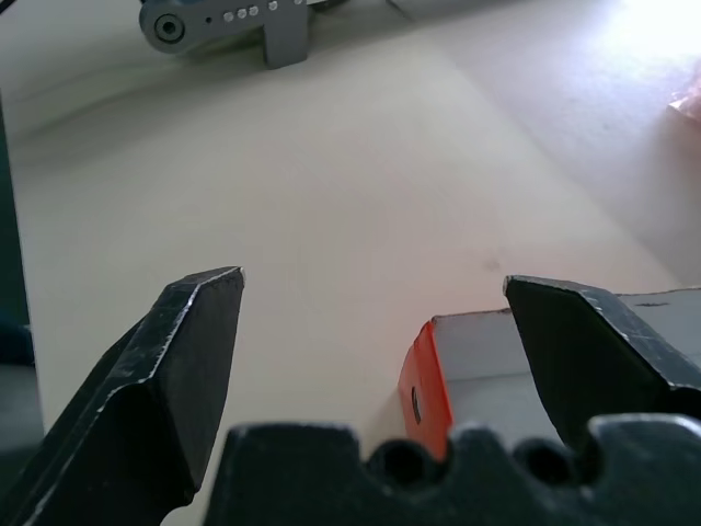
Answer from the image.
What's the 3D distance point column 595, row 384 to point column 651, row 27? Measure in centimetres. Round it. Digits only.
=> 50
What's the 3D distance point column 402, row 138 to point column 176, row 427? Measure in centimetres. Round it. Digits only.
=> 29
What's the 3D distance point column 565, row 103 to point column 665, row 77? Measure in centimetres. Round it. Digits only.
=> 11
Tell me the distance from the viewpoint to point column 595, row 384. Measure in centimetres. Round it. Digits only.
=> 7
